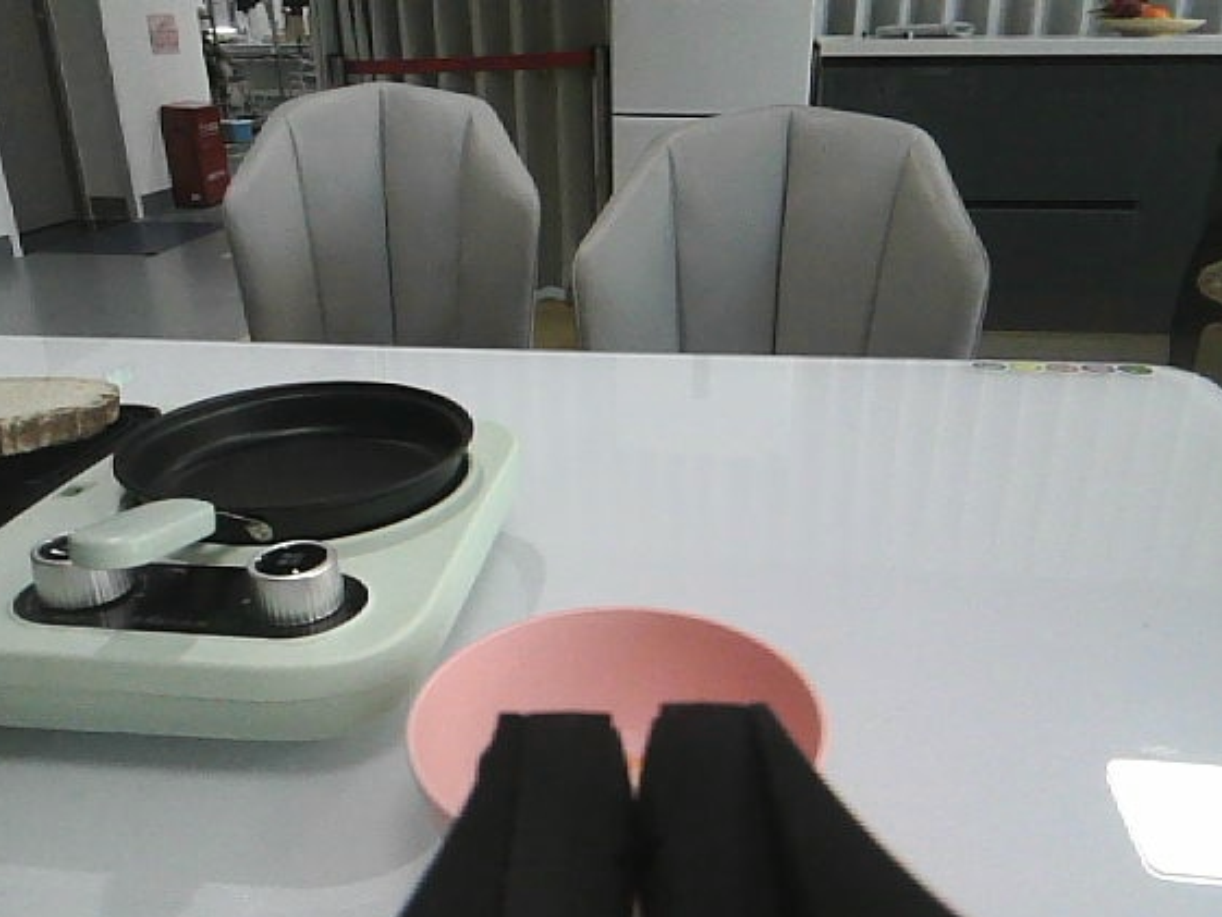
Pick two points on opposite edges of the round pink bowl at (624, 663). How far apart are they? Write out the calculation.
True size ~ 13.0 cm
Edge pixels: (407, 729), (797, 670)
Apparent size = sqrt((797 - 407)**2 + (729 - 670)**2) = 394 px
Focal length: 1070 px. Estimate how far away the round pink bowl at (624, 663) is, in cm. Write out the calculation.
Depth = focal length * true size / apparent size = 1070 * 13.0 / 394 = 35.3 cm
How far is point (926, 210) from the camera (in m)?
1.22
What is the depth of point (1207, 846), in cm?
36.5
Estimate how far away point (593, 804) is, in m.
0.10
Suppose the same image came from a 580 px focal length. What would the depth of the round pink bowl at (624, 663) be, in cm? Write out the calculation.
Depth = focal length * true size / apparent size = 580 * 13.0 / 394 = 19.1 cm
